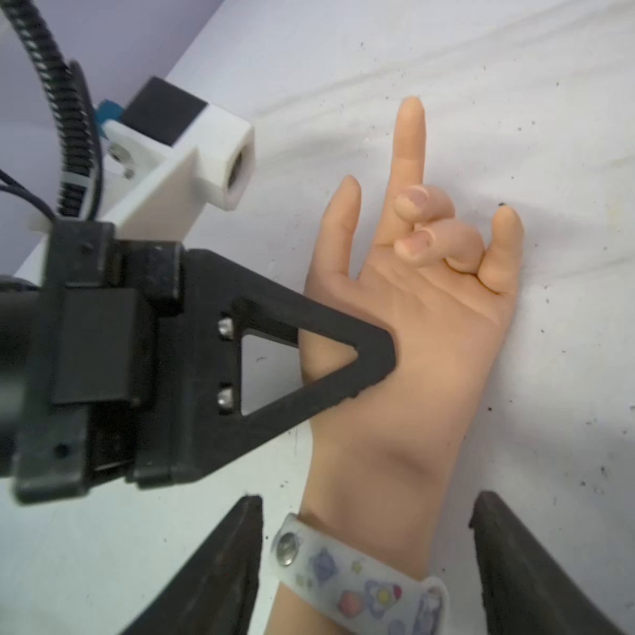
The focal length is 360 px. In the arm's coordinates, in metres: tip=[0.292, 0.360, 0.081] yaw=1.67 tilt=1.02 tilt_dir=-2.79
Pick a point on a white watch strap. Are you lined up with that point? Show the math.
White watch strap: at (357, 585)
Spot straight below the gripper: (394, 516)
Error right in the picture ~ -0.010 m
Error up in the picture ~ -0.016 m
Picture right, in the arm's axes = (cos(yaw), sin(yaw)) = (cos(1.67), sin(1.67)) = (-0.099, 0.995)
Picture up, in the arm's axes = (-sin(yaw), cos(yaw)) = (-0.995, -0.099)
Move = error right * picture right + error up * picture up = -0.010 * (-0.099, 0.995) + (-0.016) * (-0.995, -0.099) = (0.017, -0.008) m
New position = tip + move = (0.292, 0.360) + (0.017, -0.008) = (0.309, 0.352) m
Length of the move = sqrt(0.017**2 + (-0.008)**2) = 0.019 m
Lined up (within 0.02 m)? 0.019 < 0.02, so yes
